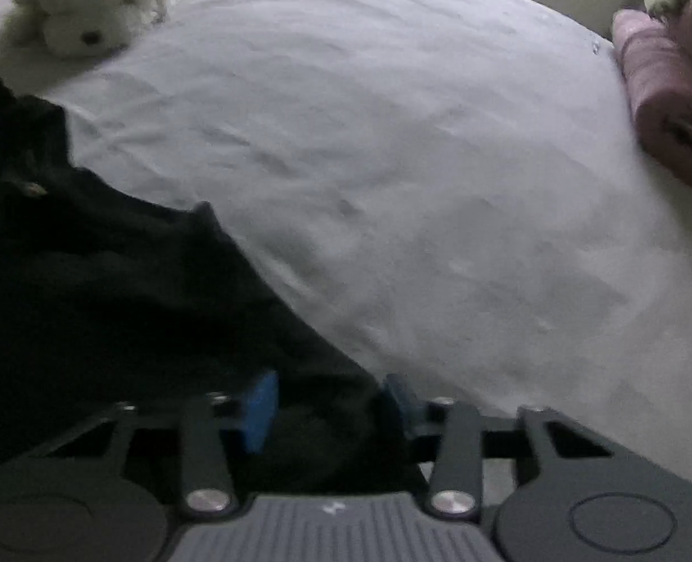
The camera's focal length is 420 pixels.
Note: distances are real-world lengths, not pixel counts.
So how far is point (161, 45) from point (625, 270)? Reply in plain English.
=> Looks like 429 millimeters.
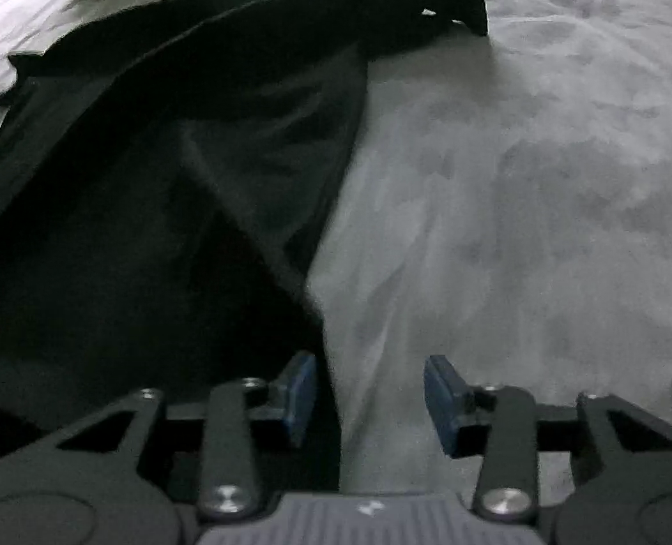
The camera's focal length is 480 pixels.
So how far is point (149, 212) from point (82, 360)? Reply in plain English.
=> Looks like 100 millimeters.
